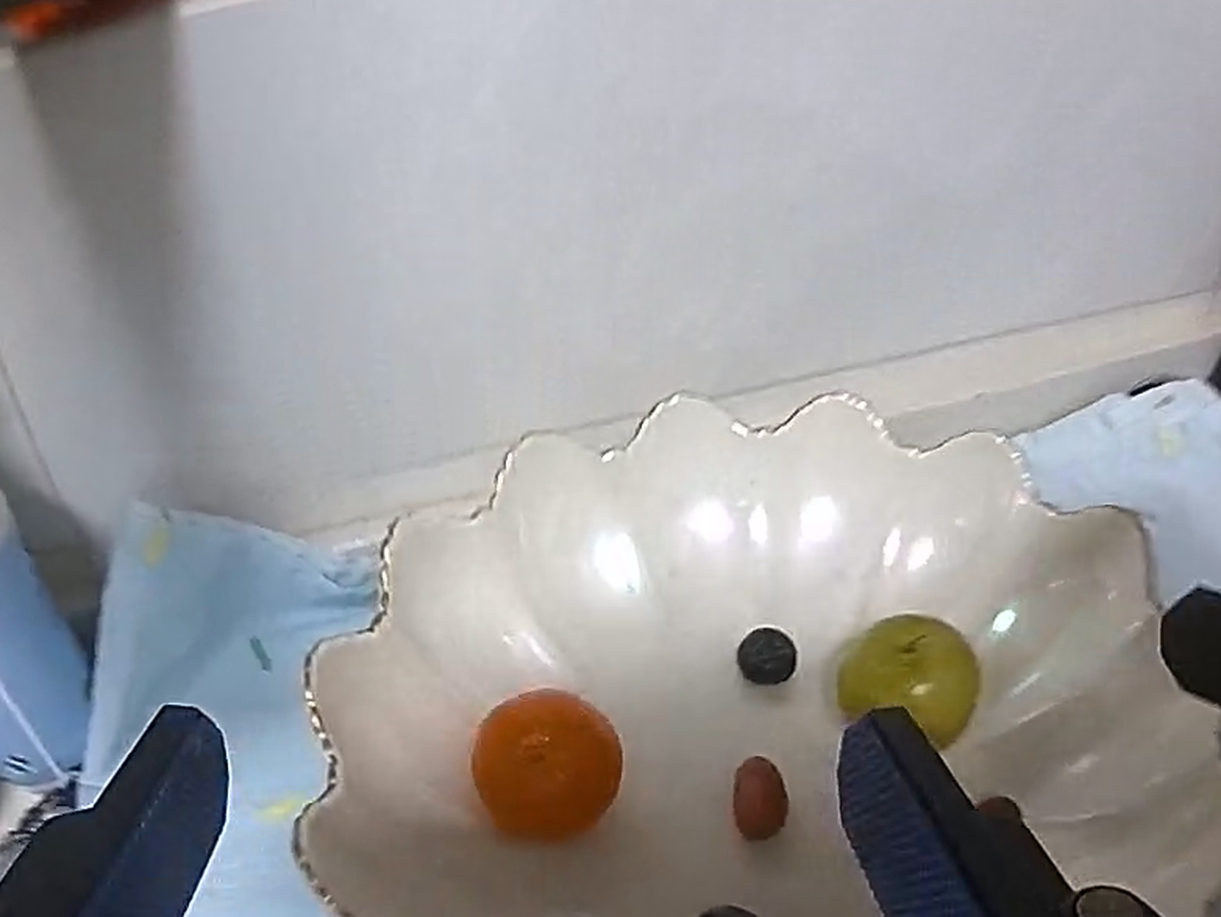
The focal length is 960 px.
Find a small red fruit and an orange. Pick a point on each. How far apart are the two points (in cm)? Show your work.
Small red fruit: at (759, 795), depth ≈ 28.2 cm
Orange: at (548, 764), depth ≈ 27.7 cm
Offset in the image plane ≈ 6.8 cm
Depth offset = 28.2 − 27.7 = 0.5 cm
Total distance = √(offset in the image plane² + depth offset²) = √(6.8² + 0.5²) = 6.8 cm
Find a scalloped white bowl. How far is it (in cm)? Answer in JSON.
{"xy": [1107, 592], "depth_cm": 28.7}
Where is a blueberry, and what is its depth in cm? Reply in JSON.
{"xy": [767, 655], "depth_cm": 32.8}
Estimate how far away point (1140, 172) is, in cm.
38.2
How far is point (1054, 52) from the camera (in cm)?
33.3
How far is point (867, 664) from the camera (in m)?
0.287
